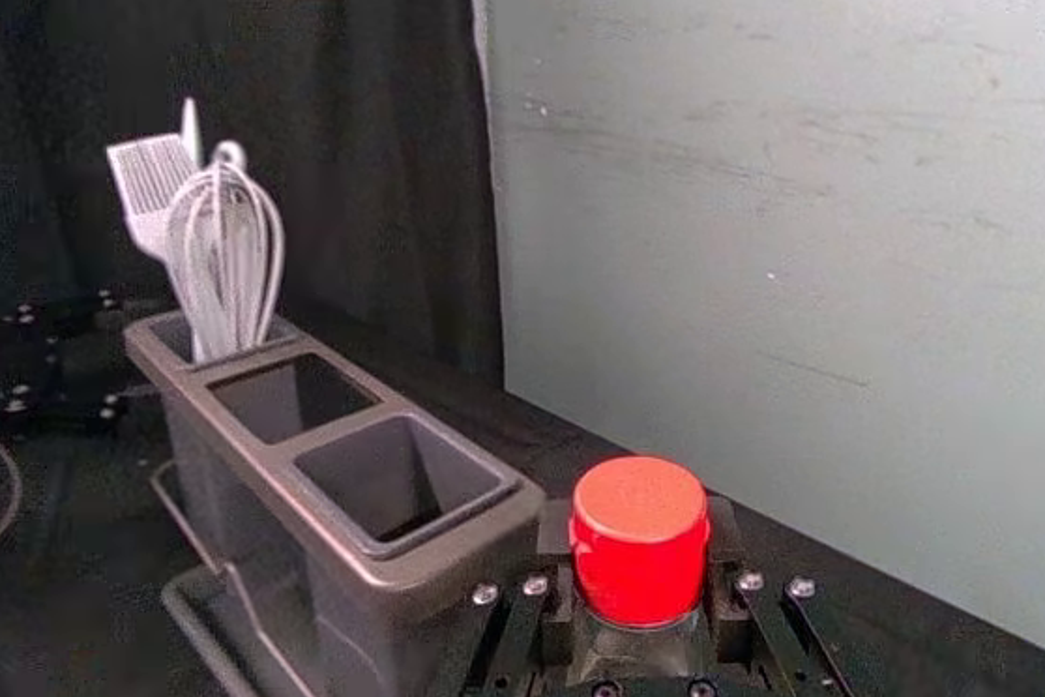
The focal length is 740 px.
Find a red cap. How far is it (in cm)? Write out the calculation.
Position in the image: (637, 523)
Edge pixels: (639, 458), (639, 626)
Apparent size = 626 - 458 = 168 px
Physical size ≈ 3.0 cm
Depth = focal length × physical size / apparent size = 740 × 3.0 / 168 = 13.2 cm
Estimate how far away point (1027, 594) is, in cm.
66.4
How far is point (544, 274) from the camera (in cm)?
98.2
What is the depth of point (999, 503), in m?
0.659
